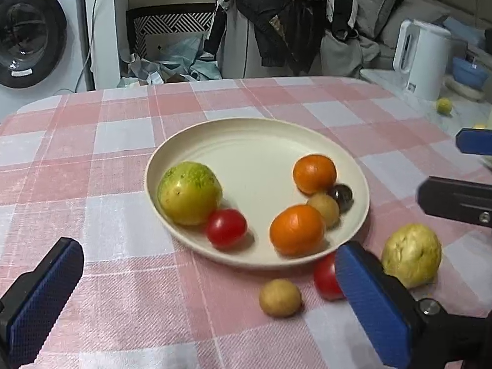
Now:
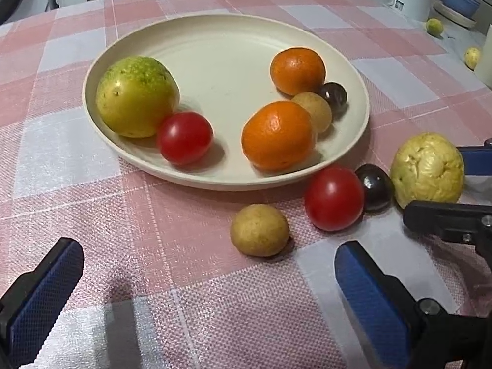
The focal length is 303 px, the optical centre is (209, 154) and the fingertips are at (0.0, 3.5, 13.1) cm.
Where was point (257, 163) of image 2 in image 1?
[280, 249]
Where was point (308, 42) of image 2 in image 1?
[325, 146]
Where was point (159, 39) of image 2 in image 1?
[202, 138]
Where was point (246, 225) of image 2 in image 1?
[270, 294]
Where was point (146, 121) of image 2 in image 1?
[198, 215]
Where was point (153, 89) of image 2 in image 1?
[205, 191]
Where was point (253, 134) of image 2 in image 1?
[278, 229]
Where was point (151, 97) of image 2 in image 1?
[203, 197]
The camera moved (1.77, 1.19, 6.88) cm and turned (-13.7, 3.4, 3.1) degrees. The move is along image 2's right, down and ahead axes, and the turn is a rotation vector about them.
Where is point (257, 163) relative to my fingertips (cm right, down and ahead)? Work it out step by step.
Match in image 1: (280, 249)
Lens distortion: small
Corrected for the turn = (280, 249) rotated by (13.7, -3.4, -3.1) degrees = (261, 170)
Disparity in y = 170 - 163 = 7 px, too small to triangulate
Depth by eye ~ 18.9 cm
Right of the camera = (x - centre x) * depth / focal length = (257 - 209) * 18.9 / 303 = 3.0 cm
Down from the camera = (y - centre y) * depth / focal length = (163 - 154) * 18.9 / 303 = 0.6 cm
Offset = (right, down, depth) - fingertips = (3.0, 0.6, 18.9) - (0.0, 3.5, 13.1) = (3.0, -2.9, 5.8) cm
Between the fingers? no
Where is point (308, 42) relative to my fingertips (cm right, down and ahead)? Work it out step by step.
Match in image 1: (325, 146)
Lens distortion: too large to triangulate
Depth by eye ~ 29.4 cm
Right of the camera ~ 10.5 cm
Down from the camera ~ -11.9 cm
Offset = (right, down, depth) - fingertips = (10.5, -11.9, 29.4) - (0.0, 3.5, 13.1) = (10.5, -15.4, 16.3) cm
Between the fingers? no
